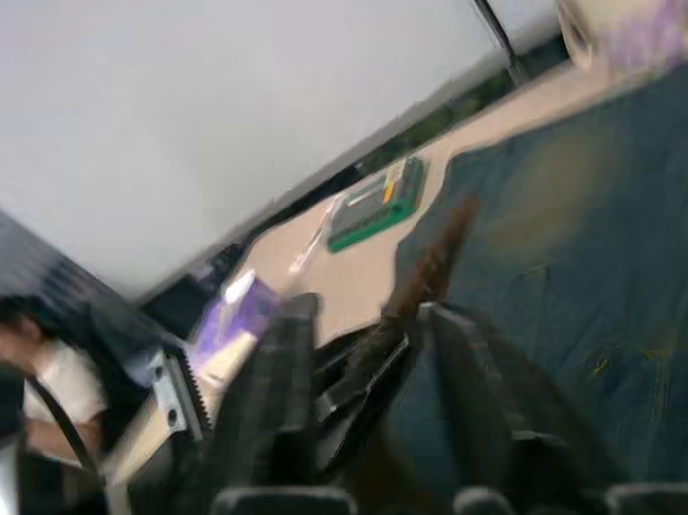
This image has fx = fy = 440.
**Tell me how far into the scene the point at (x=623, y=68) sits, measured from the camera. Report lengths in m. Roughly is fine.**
0.37

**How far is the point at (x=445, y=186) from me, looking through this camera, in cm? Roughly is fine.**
48

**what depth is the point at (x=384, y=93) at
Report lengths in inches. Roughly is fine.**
31

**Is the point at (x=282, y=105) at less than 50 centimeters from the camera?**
no

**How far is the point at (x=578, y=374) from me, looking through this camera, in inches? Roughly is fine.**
9

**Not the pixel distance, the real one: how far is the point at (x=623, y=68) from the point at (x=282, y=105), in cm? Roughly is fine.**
61

